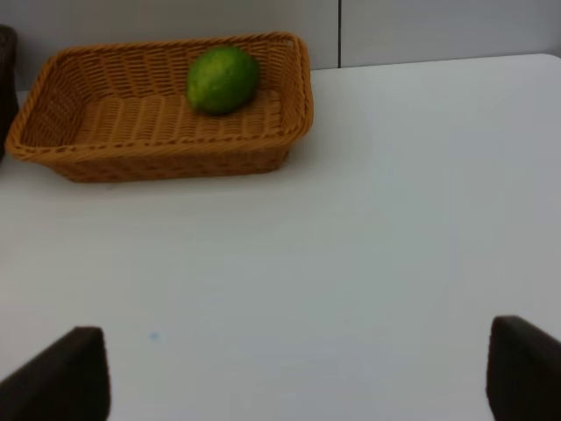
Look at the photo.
camera depth of point 205,155:
19.9 inches
range to point 284,22:
25.1 inches
depth of point 224,37:
24.6 inches
point 387,294 distance from lens:
17.0 inches
depth at point 453,310:
16.4 inches
measured distance point 387,294 to point 91,224:
11.4 inches
